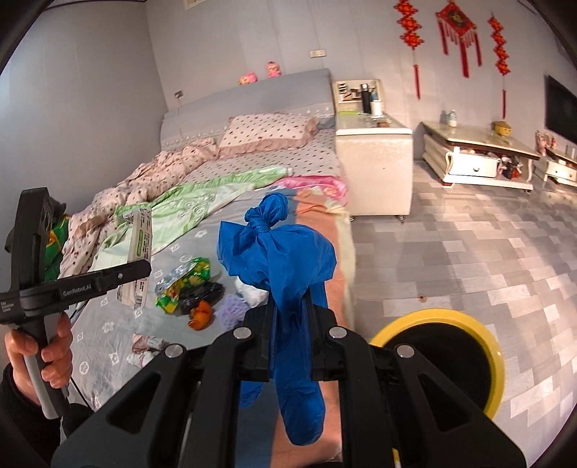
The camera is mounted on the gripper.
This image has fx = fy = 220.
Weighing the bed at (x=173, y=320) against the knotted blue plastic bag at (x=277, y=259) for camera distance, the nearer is the knotted blue plastic bag.
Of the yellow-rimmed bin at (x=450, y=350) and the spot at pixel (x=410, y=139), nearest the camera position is the yellow-rimmed bin at (x=450, y=350).
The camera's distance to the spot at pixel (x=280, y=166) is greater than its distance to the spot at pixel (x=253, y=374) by 1150 mm.
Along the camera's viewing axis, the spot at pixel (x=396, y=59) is 1467 mm out.
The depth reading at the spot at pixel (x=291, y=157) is 1338 mm.
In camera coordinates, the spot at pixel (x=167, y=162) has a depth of 1640 mm.
